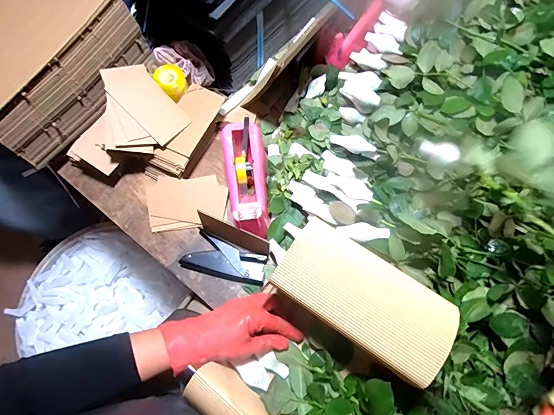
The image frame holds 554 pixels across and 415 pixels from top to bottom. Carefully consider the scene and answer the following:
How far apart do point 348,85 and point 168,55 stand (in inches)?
14.76

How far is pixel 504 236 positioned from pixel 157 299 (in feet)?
3.087

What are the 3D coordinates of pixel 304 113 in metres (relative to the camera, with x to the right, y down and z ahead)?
(0.058, -0.195, 0.668)

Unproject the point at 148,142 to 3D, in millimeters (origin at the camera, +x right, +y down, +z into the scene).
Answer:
(-234, -118, 586)

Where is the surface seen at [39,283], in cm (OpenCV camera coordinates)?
(-76.2, 24.4, 103.0)

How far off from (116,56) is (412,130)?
57.0 centimetres

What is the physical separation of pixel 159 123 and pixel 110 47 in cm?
16.3

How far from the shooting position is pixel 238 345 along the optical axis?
1.399ft

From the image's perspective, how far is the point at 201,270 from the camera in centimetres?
57.5

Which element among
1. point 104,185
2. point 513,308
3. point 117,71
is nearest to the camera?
point 513,308

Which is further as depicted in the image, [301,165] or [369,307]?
[301,165]

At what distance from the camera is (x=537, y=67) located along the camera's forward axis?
595 millimetres

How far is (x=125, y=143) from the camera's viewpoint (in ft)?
1.866

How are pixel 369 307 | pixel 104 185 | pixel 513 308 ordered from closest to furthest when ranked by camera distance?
pixel 369 307, pixel 513 308, pixel 104 185

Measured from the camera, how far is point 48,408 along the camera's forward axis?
359 millimetres

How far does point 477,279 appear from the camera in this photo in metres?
0.501

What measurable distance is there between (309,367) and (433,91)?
0.536m

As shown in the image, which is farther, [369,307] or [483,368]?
[483,368]

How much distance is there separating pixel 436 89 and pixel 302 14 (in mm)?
336

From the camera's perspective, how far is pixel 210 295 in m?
0.577

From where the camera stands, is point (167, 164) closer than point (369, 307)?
No

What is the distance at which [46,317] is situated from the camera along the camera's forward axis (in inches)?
39.47

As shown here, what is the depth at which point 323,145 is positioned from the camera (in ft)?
2.131
